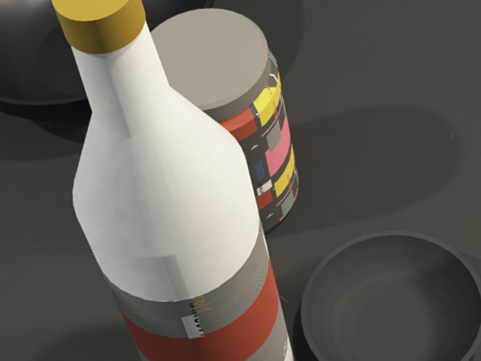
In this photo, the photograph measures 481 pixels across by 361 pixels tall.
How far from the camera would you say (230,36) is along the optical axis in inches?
25.07

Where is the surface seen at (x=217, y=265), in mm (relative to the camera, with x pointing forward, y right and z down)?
(506, -10, 36)

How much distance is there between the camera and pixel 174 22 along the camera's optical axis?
649mm

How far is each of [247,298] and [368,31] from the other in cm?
30.6

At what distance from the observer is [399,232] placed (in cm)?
66.7

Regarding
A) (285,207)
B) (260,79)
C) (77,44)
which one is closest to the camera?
(77,44)

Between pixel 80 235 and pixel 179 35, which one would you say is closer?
pixel 179 35

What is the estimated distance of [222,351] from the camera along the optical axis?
1.832 ft

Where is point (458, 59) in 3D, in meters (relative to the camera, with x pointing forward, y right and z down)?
(0.768, 0.140, -0.077)

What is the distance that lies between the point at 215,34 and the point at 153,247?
0.616 ft

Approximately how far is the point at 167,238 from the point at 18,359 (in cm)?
23.8

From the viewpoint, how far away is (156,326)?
0.538 meters

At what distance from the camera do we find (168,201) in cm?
47.5

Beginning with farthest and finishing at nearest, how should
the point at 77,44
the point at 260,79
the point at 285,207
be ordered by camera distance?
the point at 285,207, the point at 260,79, the point at 77,44

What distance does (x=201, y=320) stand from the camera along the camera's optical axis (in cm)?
53.2

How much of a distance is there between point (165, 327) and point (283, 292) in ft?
0.525

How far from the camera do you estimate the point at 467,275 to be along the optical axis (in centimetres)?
64.8

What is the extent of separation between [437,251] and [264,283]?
14.5 cm

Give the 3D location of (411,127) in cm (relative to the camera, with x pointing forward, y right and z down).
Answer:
(74.2, 10.6, -3.3)

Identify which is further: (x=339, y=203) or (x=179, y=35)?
(x=339, y=203)

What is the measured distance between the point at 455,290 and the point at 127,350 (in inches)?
7.37

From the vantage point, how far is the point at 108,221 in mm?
486
